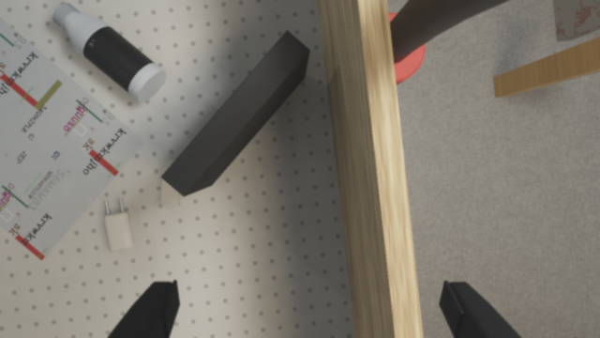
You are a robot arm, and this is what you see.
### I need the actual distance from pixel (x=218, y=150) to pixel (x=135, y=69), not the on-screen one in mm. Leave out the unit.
179

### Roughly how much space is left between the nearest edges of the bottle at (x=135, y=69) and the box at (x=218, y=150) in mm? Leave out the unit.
105

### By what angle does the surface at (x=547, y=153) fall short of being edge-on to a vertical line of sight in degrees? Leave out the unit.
90

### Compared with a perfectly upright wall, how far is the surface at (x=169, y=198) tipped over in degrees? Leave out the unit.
90

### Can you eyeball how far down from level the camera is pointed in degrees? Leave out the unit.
88

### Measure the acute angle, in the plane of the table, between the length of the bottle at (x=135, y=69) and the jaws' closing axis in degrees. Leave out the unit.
39

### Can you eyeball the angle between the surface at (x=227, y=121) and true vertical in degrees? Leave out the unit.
90

